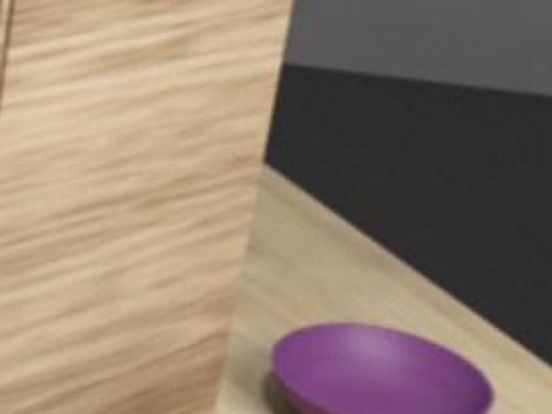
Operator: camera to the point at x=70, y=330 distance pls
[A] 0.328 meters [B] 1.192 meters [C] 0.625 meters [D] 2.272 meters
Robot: B
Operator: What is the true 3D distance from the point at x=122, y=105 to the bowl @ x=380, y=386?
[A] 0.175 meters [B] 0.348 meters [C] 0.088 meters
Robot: B
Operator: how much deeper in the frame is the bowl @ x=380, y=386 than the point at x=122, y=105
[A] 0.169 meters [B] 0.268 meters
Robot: B
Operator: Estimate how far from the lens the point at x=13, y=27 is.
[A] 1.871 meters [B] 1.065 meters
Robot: B
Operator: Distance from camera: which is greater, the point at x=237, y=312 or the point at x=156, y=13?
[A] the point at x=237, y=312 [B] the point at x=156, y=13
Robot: A
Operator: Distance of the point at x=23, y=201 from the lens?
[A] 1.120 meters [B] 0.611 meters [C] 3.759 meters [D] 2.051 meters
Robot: A
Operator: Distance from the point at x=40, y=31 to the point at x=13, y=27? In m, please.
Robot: 0.020 meters
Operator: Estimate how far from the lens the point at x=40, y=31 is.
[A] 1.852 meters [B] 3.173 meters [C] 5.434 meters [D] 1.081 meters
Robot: D
